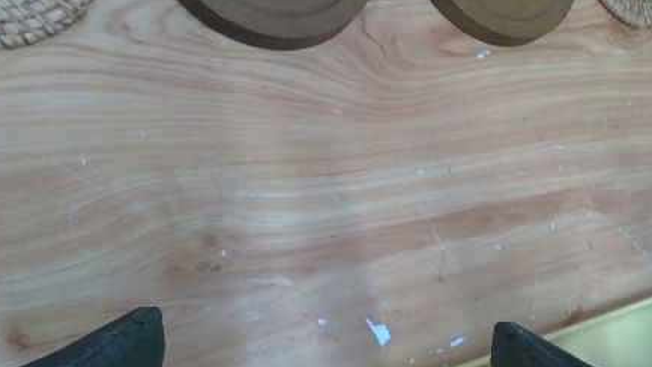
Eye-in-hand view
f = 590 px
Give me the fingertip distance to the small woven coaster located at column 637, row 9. 13.0 in
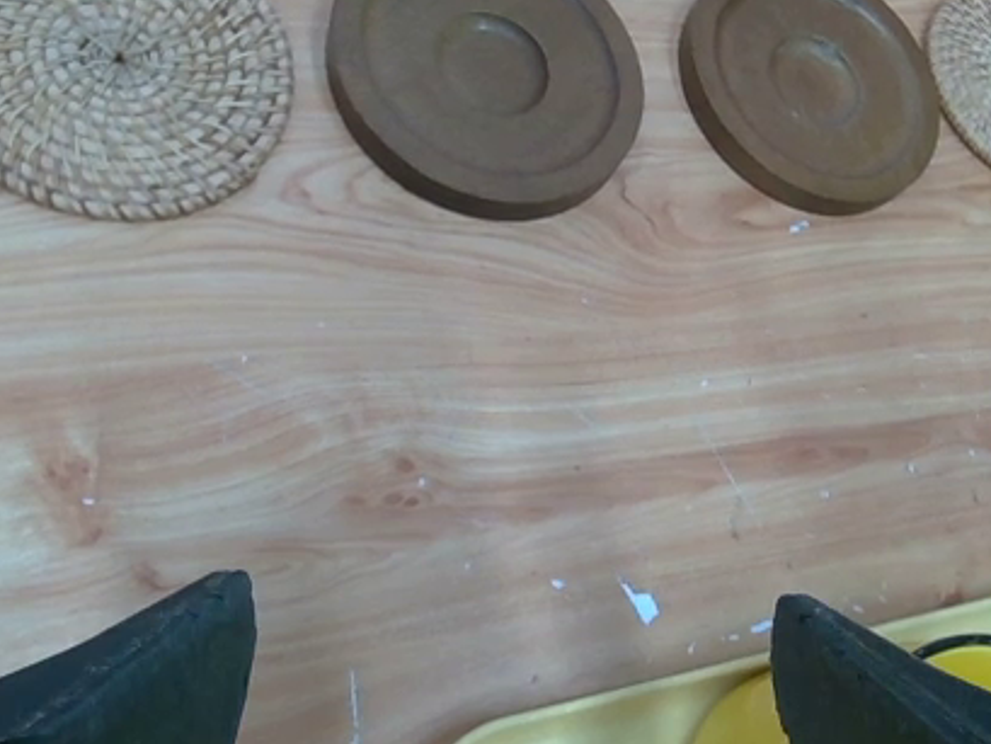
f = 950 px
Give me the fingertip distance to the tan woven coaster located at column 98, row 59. 9.3 in
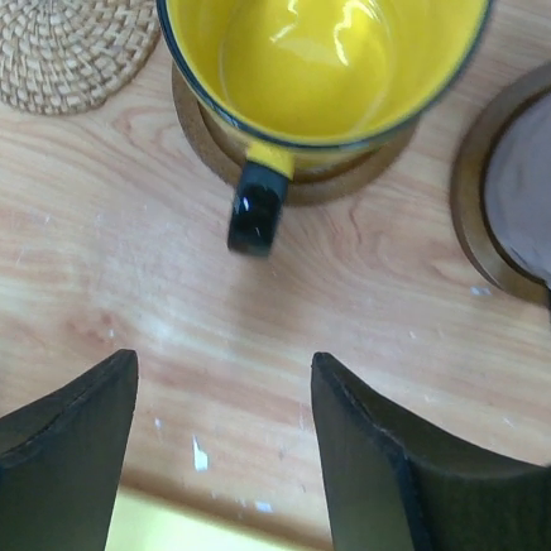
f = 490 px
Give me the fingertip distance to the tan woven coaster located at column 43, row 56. 6.7 in
